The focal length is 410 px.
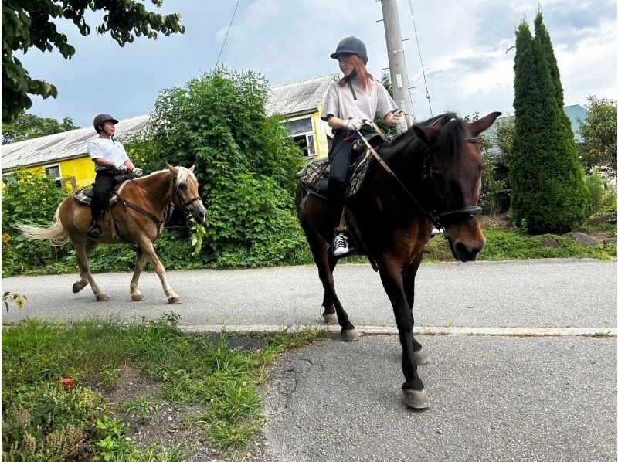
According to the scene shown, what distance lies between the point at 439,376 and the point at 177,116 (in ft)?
33.2

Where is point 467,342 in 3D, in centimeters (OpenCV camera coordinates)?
(152, 107, 397)

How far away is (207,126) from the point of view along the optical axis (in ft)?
35.2

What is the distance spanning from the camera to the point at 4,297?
333 centimetres

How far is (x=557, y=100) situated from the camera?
10.1 metres

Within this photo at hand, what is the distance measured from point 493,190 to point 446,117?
36.0 ft

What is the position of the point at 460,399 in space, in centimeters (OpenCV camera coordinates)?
(110, 121, 299)

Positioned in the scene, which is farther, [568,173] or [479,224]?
[568,173]

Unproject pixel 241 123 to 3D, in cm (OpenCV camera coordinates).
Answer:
(-184, -291, 1129)

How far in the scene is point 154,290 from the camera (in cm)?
783

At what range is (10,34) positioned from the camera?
8.15ft

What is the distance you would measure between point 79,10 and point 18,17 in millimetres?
1771

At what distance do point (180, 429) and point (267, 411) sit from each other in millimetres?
603

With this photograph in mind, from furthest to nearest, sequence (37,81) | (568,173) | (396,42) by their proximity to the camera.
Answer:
1. (568,173)
2. (396,42)
3. (37,81)

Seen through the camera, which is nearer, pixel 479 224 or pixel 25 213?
pixel 479 224

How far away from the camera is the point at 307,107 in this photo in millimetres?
19875

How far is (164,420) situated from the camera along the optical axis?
2.83 m

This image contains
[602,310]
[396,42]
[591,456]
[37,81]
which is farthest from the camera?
[396,42]

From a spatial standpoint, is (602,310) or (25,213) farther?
(25,213)

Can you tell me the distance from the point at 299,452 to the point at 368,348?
62.5 inches

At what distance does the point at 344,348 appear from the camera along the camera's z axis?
4.03 meters

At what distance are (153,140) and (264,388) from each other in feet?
32.6

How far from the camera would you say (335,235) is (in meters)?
3.86
